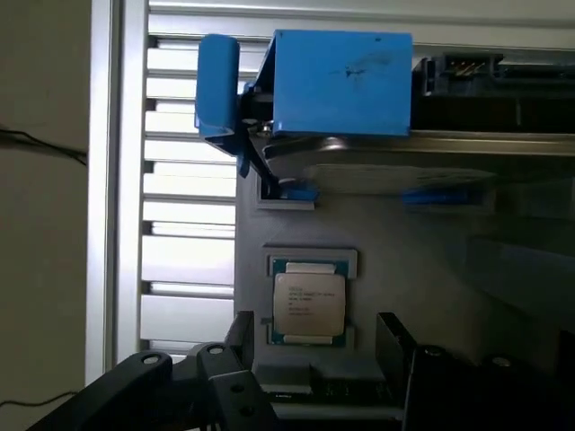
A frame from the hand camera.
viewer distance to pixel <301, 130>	64 millimeters.
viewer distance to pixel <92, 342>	229 millimeters.
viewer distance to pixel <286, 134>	67 millimeters.
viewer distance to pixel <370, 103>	64 millimeters.
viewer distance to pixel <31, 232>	1076 millimeters.
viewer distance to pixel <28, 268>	1081 millimeters.
